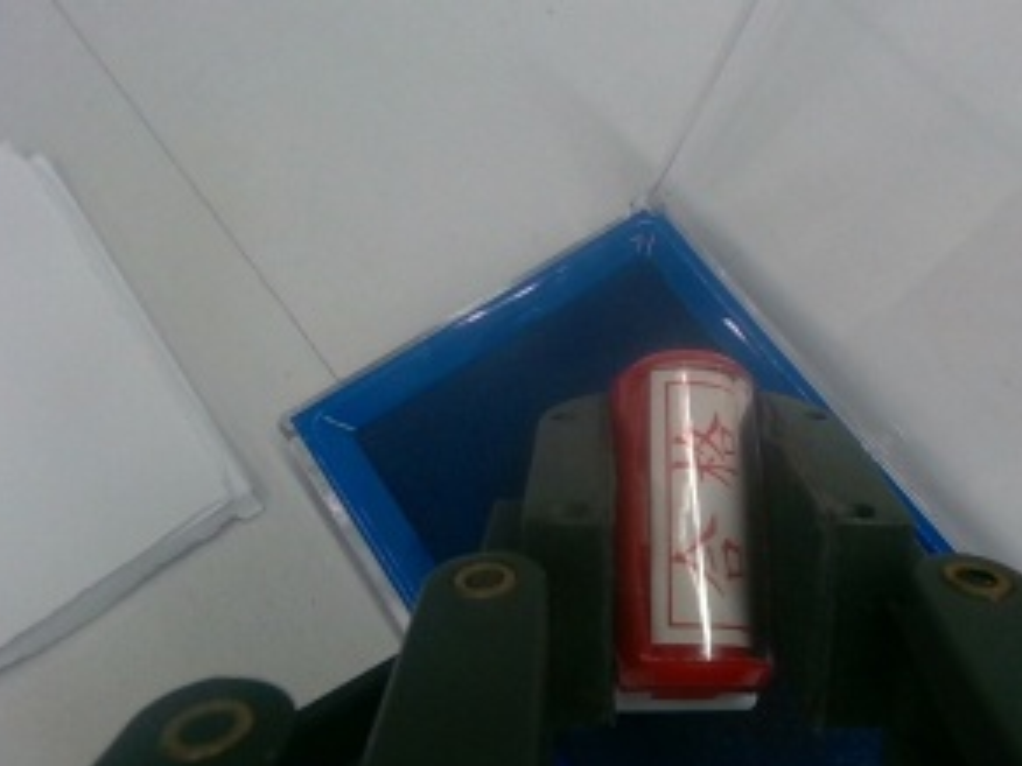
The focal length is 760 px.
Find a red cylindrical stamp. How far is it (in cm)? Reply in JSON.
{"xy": [691, 655], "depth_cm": 8.9}
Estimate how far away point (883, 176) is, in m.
0.182
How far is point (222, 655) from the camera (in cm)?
13.6
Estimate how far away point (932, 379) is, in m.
0.162
